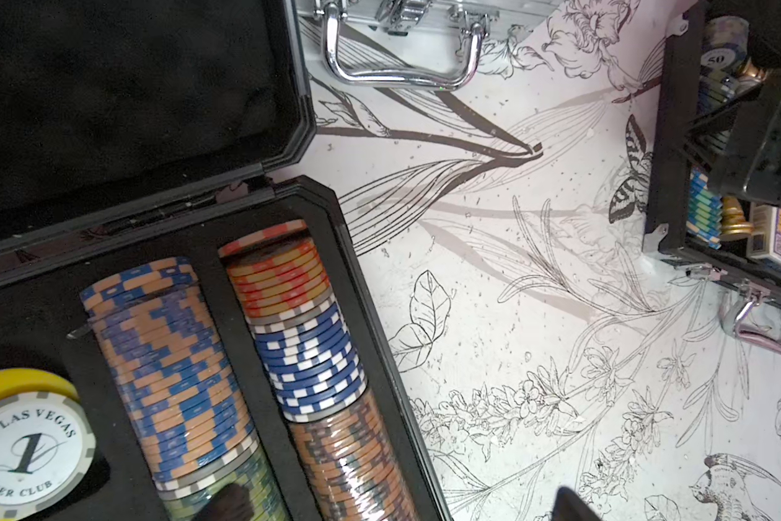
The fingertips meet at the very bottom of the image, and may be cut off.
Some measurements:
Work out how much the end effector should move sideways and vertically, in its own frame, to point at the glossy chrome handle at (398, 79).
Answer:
0.003 m left, 0.072 m up.
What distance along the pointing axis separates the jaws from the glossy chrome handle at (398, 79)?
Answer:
~0.221 m.
